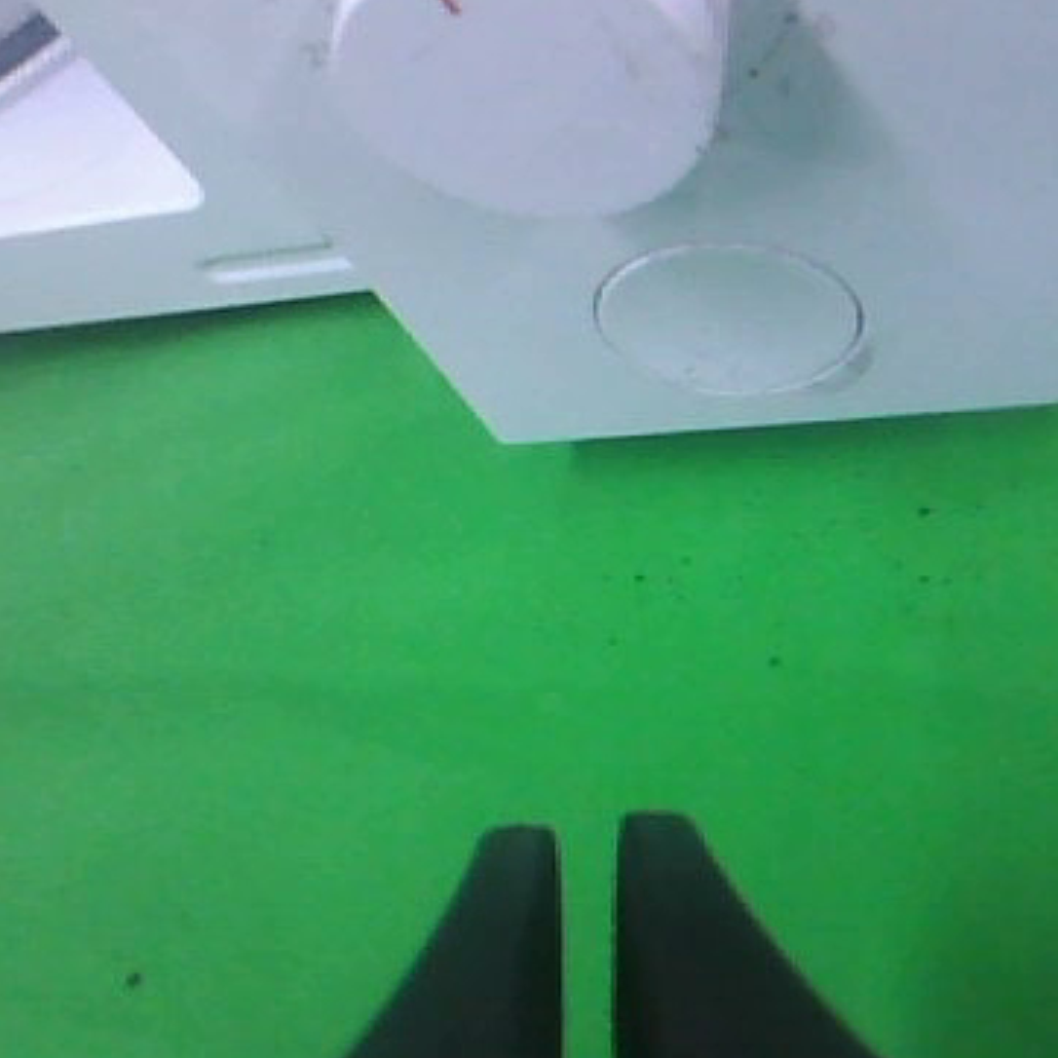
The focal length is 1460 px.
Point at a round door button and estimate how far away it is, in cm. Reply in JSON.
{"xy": [729, 317], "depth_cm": 18.1}
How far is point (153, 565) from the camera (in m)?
0.28
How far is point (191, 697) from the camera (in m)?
0.26
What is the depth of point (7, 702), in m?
0.27
